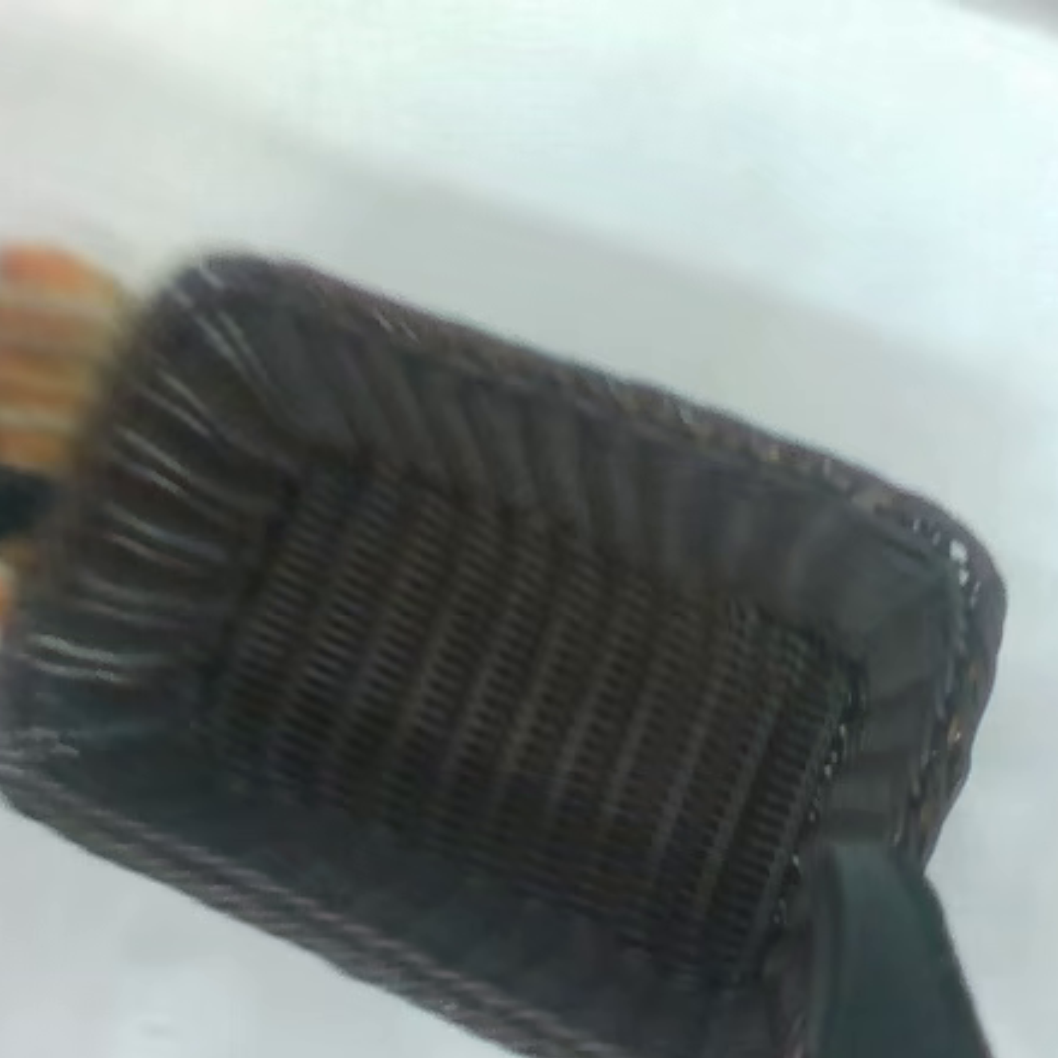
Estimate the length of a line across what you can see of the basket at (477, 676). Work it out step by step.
Physical size ~ 19.0 cm
Edge pixels: (354, 976), (625, 380)
Size in the image = sqrt((625 - 354)**2 + (976 - 380)**2) = 655 px
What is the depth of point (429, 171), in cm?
57.2
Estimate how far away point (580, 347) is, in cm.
54.8
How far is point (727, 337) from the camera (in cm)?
54.0
